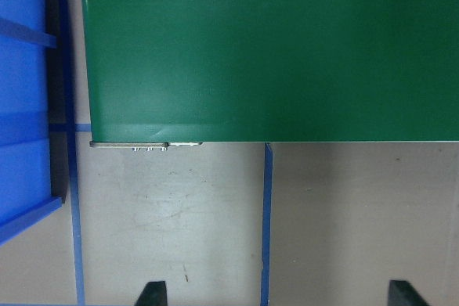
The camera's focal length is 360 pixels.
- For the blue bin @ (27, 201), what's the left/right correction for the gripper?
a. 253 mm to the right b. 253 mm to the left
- b.
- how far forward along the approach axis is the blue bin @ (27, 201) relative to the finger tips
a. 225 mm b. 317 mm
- a.
